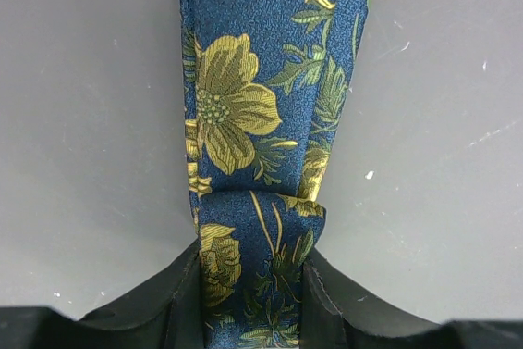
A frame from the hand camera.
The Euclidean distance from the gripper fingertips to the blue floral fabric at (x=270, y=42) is 3.3 in.
